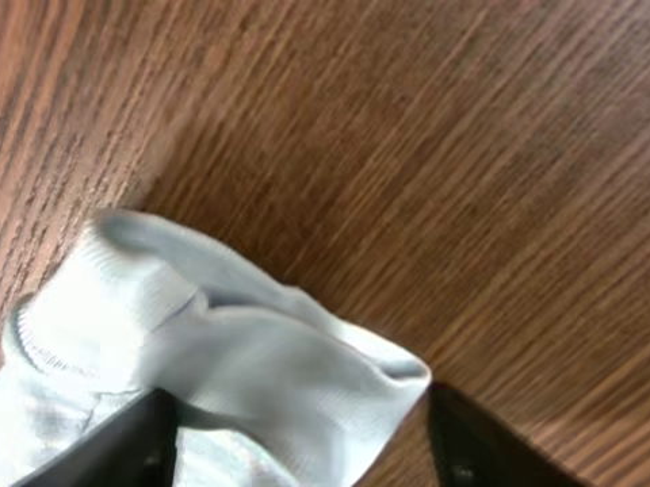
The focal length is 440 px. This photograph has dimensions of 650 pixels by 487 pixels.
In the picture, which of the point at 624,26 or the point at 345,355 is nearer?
the point at 624,26

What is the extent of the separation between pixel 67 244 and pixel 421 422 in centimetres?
8.3

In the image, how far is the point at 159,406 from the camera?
0.263 feet

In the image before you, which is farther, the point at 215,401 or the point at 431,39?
the point at 215,401

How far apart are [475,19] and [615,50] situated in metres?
0.02

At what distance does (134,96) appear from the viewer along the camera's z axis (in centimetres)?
7.1

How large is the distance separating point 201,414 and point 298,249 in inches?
1.60

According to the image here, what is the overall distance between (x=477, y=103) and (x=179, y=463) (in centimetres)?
9.4

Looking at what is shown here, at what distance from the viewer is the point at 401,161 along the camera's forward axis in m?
0.07

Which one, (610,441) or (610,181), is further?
(610,441)

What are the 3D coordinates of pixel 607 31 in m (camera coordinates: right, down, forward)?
(0.042, -0.031, 0.065)

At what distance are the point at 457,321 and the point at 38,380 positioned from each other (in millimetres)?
86

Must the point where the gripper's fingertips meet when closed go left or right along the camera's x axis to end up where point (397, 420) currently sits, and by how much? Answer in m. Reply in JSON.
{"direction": "right", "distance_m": 0.018}

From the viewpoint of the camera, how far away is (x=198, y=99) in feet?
0.23

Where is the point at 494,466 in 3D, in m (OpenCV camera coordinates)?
(0.025, 0.032, 0.064)

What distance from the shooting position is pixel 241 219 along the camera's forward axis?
0.261ft

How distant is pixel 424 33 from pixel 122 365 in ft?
0.26

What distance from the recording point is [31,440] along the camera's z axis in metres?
0.09

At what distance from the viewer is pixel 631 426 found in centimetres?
9.6

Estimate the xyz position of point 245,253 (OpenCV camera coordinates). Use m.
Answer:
(-0.015, 0.002, 0.082)

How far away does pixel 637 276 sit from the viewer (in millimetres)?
82

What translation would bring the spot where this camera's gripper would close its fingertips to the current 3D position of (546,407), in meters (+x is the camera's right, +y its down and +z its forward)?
(0.050, 0.001, 0.000)

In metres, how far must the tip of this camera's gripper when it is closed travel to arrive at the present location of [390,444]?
0.02

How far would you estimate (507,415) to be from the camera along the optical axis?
9.6 cm
